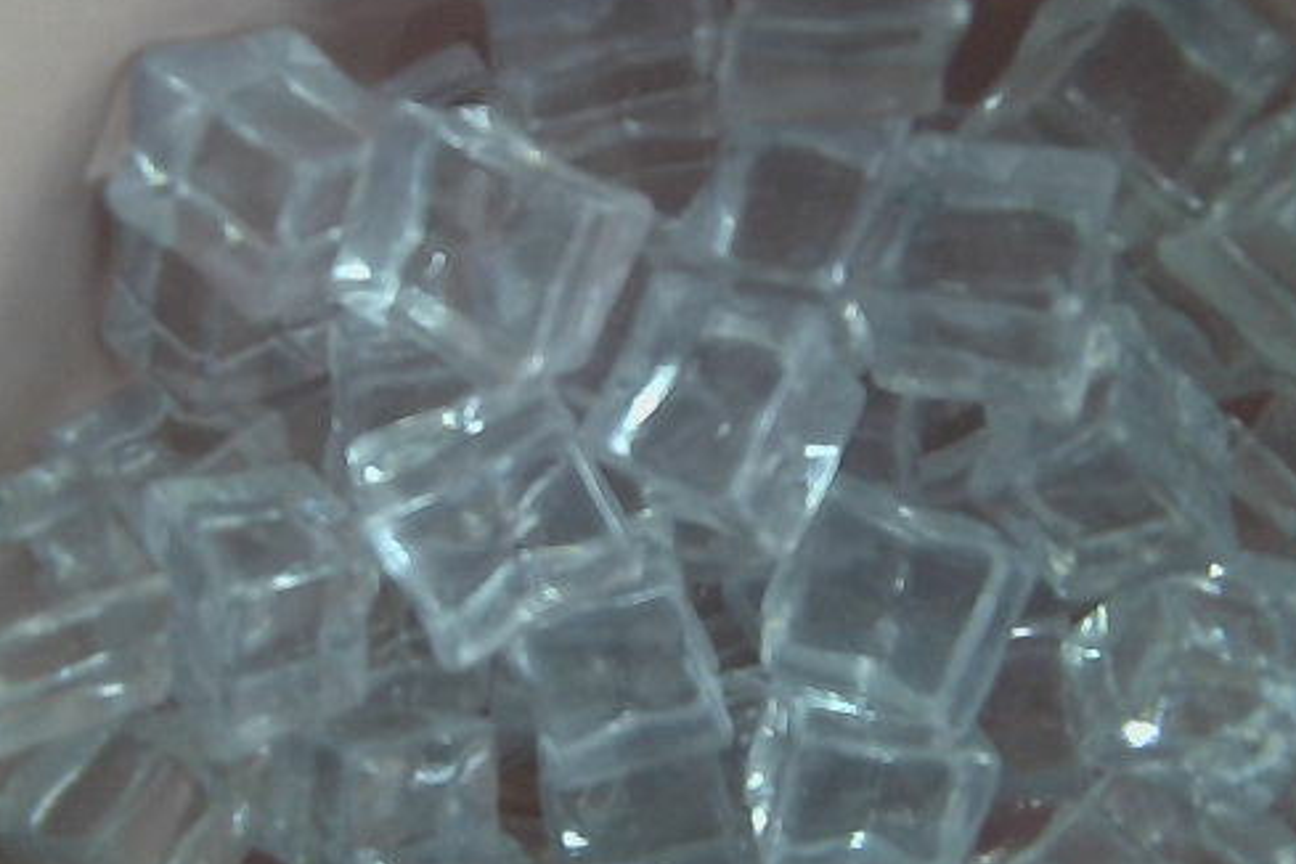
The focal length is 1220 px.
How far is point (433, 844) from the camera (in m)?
0.147
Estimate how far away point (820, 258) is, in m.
0.125
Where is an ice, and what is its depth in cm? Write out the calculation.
Location: (1143, 62)
Endpoints: (1037, 14), (1226, 151)
Size in pixels = sqrt((1226 - 1037)**2 + (151 - 14)**2) = 233 px
True size ~ 2.4 cm
Distance = focal length * true size / size in pixels = 1220 * 2.4 / 233 = 12.6 cm
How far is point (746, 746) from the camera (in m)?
0.143
